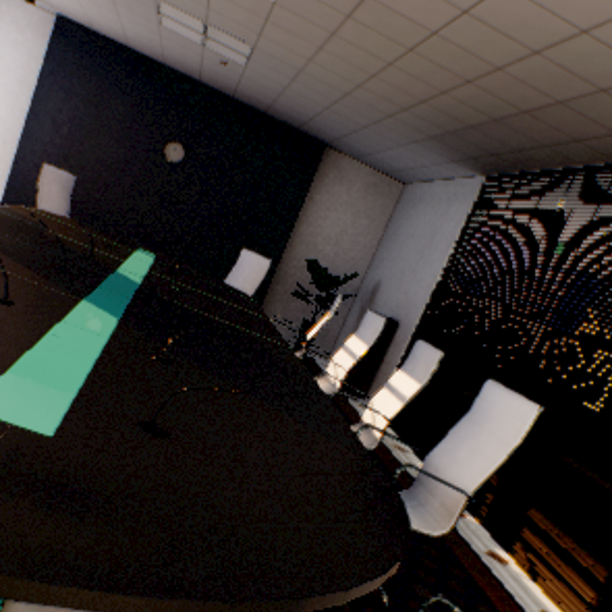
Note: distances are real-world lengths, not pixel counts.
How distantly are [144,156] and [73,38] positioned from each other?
1701 mm

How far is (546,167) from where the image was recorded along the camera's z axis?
259 inches

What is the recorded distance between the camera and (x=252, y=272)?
8503mm

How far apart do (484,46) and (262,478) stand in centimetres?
363

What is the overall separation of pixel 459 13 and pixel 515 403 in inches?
94.7

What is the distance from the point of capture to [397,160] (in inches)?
367

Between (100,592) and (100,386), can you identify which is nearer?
(100,592)

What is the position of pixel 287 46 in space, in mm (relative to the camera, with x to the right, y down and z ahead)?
(-183, -2237, 6442)

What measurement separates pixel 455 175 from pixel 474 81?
3448 millimetres

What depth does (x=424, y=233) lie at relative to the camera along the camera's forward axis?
9150 mm

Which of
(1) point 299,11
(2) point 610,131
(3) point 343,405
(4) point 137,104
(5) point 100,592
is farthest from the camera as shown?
(4) point 137,104

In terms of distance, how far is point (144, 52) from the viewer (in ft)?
31.5

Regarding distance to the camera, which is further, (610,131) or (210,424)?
(610,131)

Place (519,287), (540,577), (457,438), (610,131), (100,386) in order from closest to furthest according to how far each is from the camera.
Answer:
1. (100,386)
2. (457,438)
3. (540,577)
4. (610,131)
5. (519,287)

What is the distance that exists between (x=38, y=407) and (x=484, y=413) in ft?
7.68

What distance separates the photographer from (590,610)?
12.5 ft

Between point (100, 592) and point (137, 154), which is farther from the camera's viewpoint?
point (137, 154)

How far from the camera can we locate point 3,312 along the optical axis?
8.18 feet

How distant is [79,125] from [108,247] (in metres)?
4.17

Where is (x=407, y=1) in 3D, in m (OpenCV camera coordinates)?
(0.60, -1.78, 4.43)

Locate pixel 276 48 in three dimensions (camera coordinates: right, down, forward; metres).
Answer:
(-0.29, -2.29, 6.65)

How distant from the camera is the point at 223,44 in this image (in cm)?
735

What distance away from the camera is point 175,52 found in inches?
344
